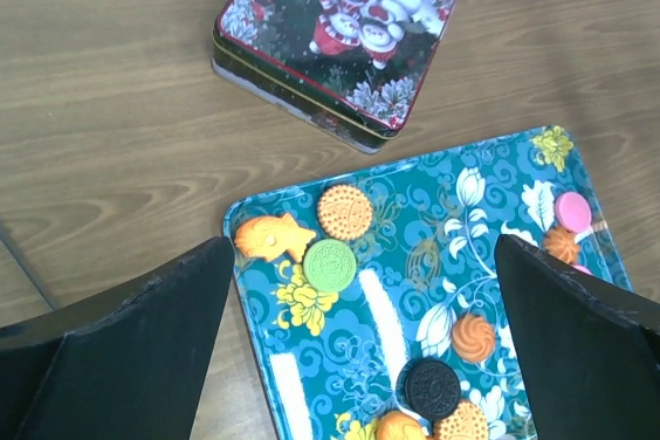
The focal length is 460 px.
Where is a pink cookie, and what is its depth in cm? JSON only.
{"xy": [572, 212], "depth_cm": 48.2}
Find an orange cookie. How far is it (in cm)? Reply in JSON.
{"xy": [344, 207], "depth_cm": 39.0}
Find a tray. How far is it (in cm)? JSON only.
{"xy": [334, 352], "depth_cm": 36.5}
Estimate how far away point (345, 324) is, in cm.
37.4
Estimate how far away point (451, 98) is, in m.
0.481
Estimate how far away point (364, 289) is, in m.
0.388
